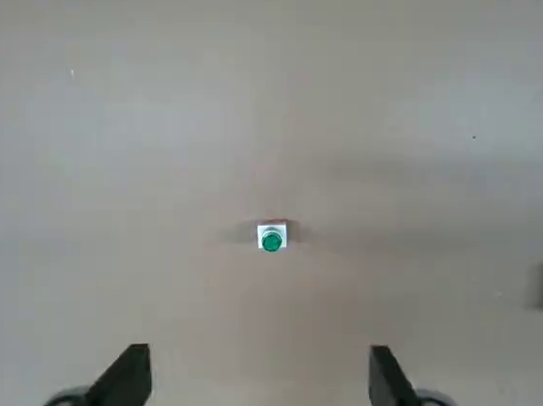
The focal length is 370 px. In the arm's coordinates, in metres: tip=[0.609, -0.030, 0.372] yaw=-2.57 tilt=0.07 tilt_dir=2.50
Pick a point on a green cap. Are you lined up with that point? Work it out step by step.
Green cap: pixel (273, 240)
Spot straight below the gripper: (273, 215)
Gap right in the image ≈ 0.000 m
Gap up in the image ≈ -0.022 m
Image right, in the arm's axes = (cos(yaw), sin(yaw)) = (cos(-2.57), sin(-2.57)) = (-0.841, -0.541)
Image up, in the arm's axes = (-sin(yaw), cos(yaw)) = (0.541, -0.841)
Move = gap right × image right + gap up × image up = 0.000 × (-0.841, -0.541) + (-0.022) × (0.541, -0.841) = (-0.012, 0.019) m
Target = tip + move = (0.609, -0.030) + (-0.012, 0.019) = (0.597, -0.011) m
Length of the move = √((-0.012)² + 0.019²) = 0.022 m
Lined up (within 0.02 m)? 0.022 ≥ 0.02, so no
